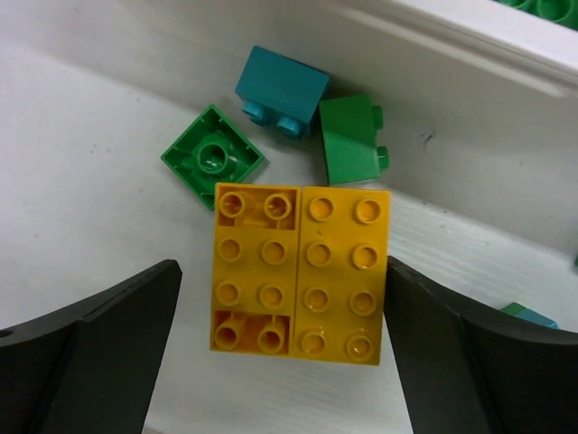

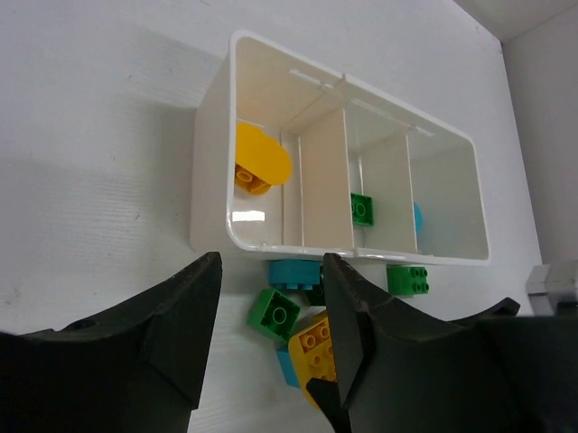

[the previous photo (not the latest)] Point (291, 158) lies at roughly 16.5cm from the camera.
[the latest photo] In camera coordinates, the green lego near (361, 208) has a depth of 36.9cm.
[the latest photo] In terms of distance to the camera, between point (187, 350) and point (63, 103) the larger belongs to point (63, 103).
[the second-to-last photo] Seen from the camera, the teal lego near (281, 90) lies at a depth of 13.4cm.
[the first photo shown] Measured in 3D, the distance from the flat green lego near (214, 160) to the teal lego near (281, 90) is 4.0cm.
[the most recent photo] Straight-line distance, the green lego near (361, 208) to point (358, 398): 29.6cm.
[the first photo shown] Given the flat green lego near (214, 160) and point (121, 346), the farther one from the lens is the flat green lego near (214, 160).
